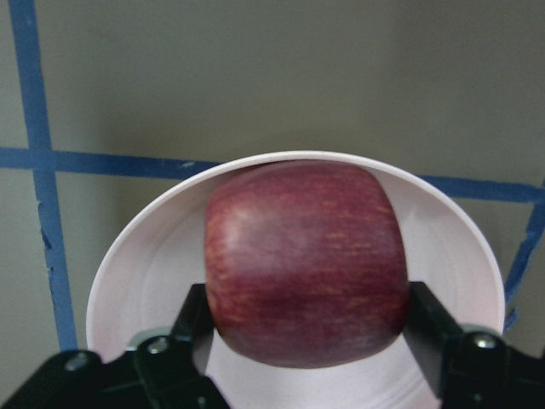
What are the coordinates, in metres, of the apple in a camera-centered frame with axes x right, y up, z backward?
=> [0.009, -0.025, -0.126]
